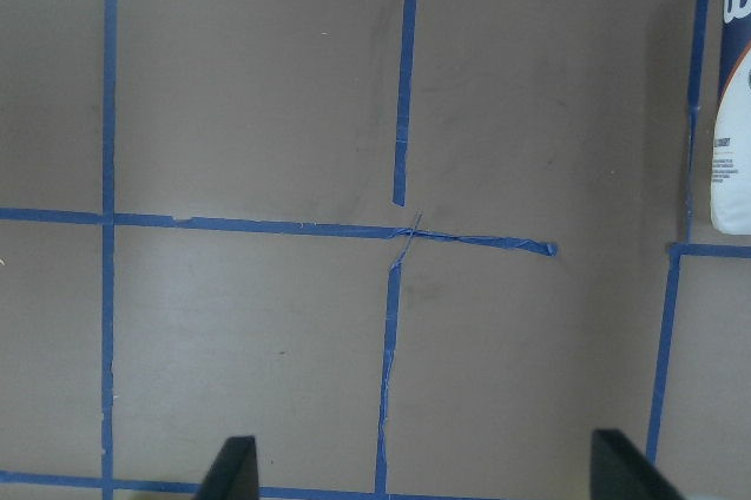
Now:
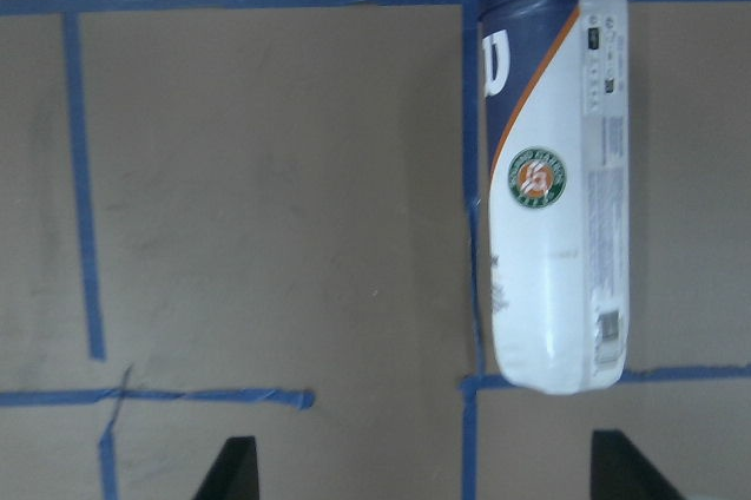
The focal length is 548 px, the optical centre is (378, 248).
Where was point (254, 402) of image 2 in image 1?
[510, 249]
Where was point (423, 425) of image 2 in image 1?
[637, 279]
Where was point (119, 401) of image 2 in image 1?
[410, 238]
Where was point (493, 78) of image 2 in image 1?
[741, 6]
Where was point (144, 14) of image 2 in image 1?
out of view
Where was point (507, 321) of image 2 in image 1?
[734, 184]
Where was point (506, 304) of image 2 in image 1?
[734, 172]
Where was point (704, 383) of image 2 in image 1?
out of view
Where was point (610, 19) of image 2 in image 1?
out of view
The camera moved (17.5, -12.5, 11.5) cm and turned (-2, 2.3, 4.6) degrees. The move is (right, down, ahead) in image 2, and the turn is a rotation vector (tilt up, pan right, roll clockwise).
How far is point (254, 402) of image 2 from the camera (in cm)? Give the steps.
Same point in image 1: (510, 249)
Lens distortion: small
Without the rotation = (510, 249) rotated by (2, -2.3, -4.6) degrees = (486, 220)
Shift in x = 486 - 254 = 232 px
Pixels from centre = 486 - 378 = 108 px
Depth = (focal length × move right - pixels from centre × move ahead) / shift = (548 × 17.5 - 108 × 11.5) / 232 = (9590 - 1242) / 232 = 8348 / 232 = 36.0 cm
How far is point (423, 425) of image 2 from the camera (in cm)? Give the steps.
Same point in image 1: (637, 279)
Lens distortion: small
Without the rotation = (637, 279) rotated by (2, -2.3, -4.6) degrees = (611, 240)
Shift in x = 611 - 423 = 188 px
Pixels from centre = 611 - 378 = 233 px
Depth = (focal length × move right - pixels from centre × move ahead) / shift = (548 × 17.5 - 233 × 11.5) / 188 = (9590 - 2679.5) / 188 = 6910.5 / 188 = 36.8 cm
